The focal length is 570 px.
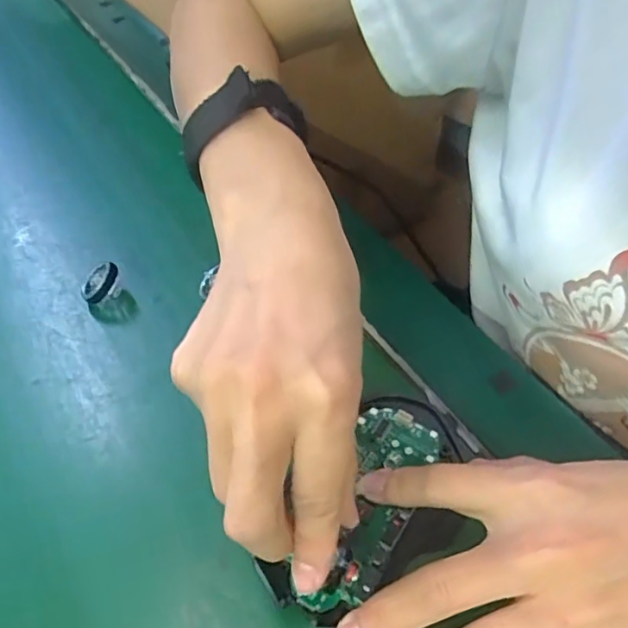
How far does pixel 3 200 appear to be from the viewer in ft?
1.348

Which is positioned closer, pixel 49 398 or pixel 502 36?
pixel 502 36

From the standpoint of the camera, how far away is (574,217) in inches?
9.57

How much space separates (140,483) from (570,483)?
0.742ft

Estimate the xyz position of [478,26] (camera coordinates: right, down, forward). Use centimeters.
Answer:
(7.7, -13.4, 26.8)

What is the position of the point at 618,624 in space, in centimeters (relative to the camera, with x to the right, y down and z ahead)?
(9.5, 9.7, 17.9)

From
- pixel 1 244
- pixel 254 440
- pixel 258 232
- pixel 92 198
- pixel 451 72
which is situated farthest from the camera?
pixel 92 198

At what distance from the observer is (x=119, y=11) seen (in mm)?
630

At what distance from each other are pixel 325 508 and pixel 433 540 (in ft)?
0.288

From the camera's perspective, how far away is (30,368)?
1.012ft

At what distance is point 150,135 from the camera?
47.0 centimetres

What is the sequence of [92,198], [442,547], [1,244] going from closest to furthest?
[442,547] < [1,244] < [92,198]

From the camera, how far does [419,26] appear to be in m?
0.276

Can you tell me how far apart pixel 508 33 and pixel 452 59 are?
2.8cm

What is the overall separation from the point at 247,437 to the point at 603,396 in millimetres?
193

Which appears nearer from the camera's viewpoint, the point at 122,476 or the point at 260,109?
the point at 260,109

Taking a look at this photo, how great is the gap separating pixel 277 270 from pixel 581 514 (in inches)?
5.24

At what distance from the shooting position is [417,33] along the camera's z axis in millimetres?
278

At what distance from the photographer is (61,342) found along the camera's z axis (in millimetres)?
322

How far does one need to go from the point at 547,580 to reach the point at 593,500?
0.101 ft

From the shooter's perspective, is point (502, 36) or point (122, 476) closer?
point (502, 36)

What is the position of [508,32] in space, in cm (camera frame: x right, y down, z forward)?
(9.2, -13.3, 27.1)

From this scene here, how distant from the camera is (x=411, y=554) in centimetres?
25.5
